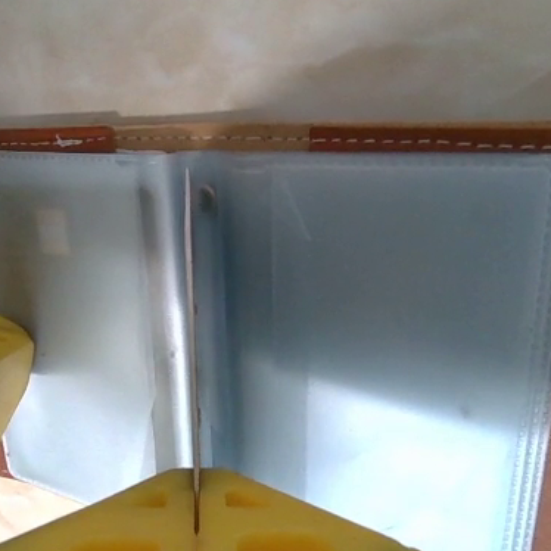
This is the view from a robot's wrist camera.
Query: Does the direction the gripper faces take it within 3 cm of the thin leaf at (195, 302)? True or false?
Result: true
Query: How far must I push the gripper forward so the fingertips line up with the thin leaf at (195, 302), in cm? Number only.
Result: 4
